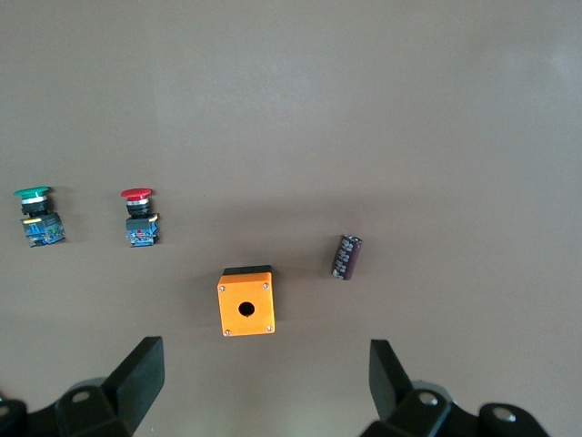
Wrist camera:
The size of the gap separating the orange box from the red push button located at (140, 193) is 14.7 centimeters.
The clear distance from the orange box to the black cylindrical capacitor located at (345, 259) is 8.9 centimeters.
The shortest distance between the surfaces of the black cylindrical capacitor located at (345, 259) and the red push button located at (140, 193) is 27.4 centimeters.
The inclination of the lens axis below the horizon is 77°.
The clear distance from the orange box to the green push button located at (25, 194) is 26.4 centimeters.
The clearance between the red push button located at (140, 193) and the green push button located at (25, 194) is 10.4 centimeters.
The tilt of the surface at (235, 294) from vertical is 89°.
